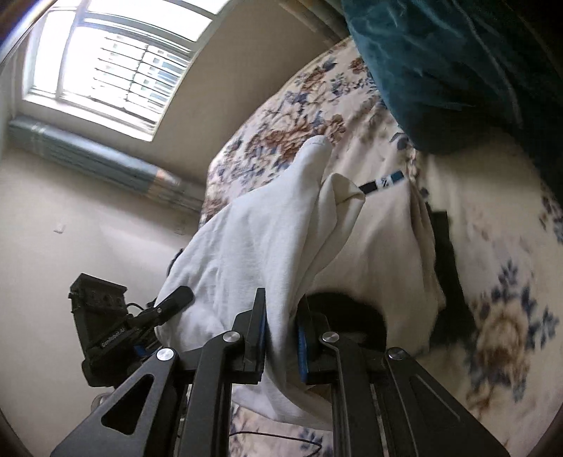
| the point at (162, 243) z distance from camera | 1.77 m |
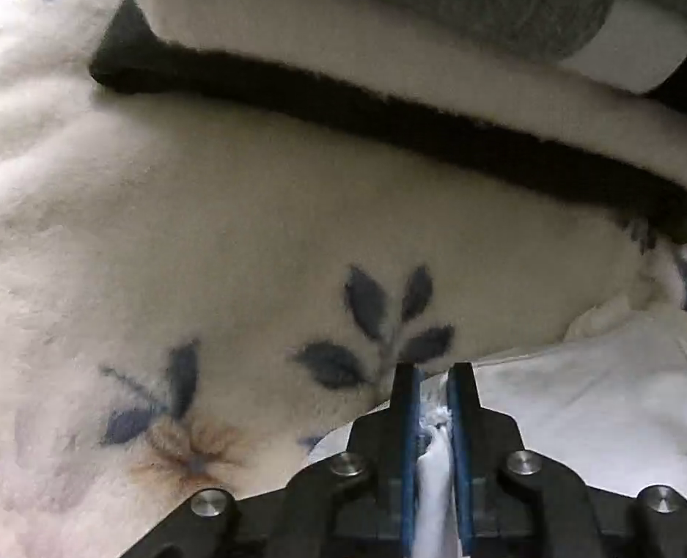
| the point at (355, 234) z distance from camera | 0.15 m |
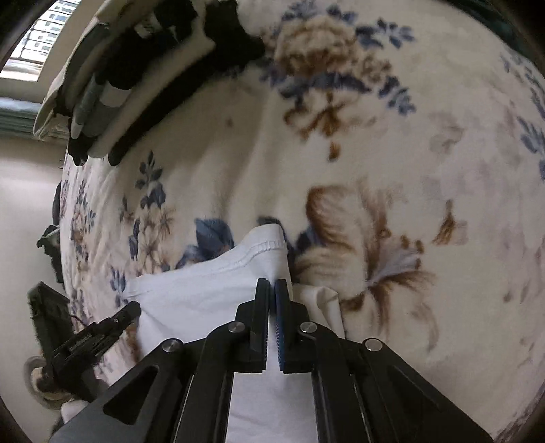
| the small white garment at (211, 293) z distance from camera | 0.17 m |
